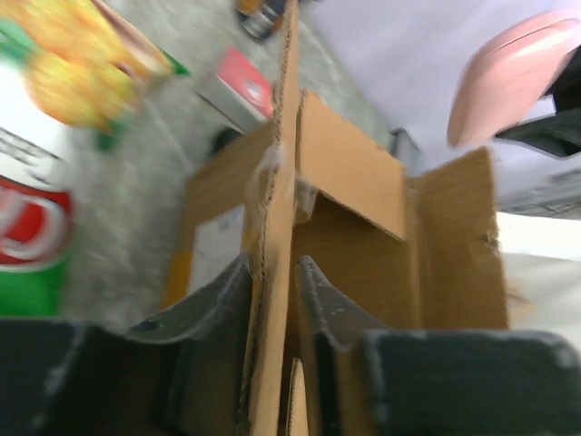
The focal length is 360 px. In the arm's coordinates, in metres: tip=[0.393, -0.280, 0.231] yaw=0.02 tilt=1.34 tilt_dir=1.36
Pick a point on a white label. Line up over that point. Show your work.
White label: at (219, 235)
Spot straight below the gripper: (105, 305)
Error right in the image ~ 0.044 m
Error up in the image ~ 0.049 m
Image right, in the arm's axes = (cos(yaw), sin(yaw)) = (cos(0.02), sin(0.02)) = (1.000, 0.020)
Image up, in the arm's axes = (-sin(yaw), cos(yaw)) = (-0.020, 1.000)
Move = error right * image right + error up * image up = 0.044 * (1.000, 0.020) + 0.049 * (-0.020, 1.000) = (0.043, 0.050) m
Target = tip + move = (0.393, -0.280) + (0.043, 0.050) = (0.436, -0.230) m
Distance to move = sqrt(0.043**2 + 0.050**2) = 0.066 m
Already lined up (within 0.02 m)? 0.066 >= 0.02, so no
